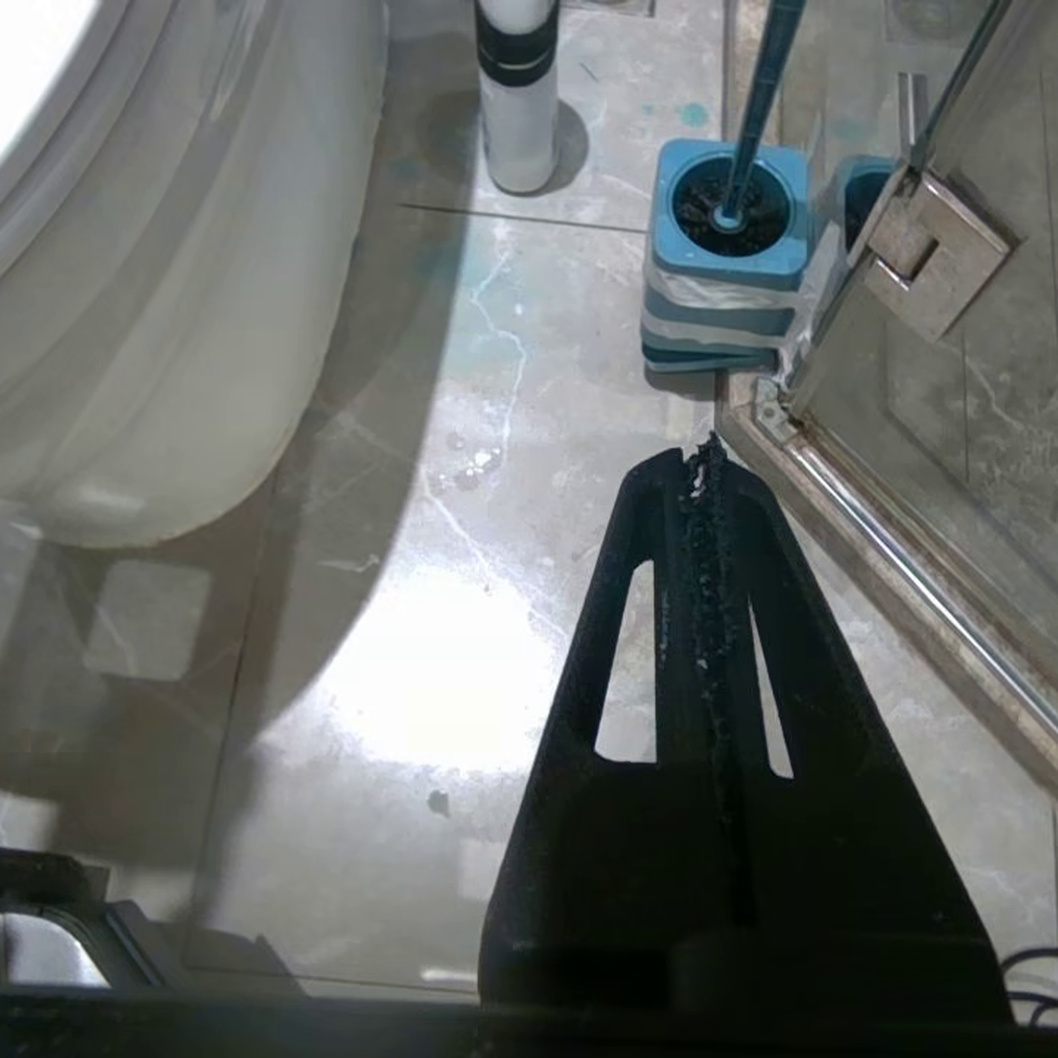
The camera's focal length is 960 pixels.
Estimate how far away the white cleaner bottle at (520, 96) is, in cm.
71.7
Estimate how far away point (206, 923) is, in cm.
61.4
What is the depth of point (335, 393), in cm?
74.0
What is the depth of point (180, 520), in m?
0.671
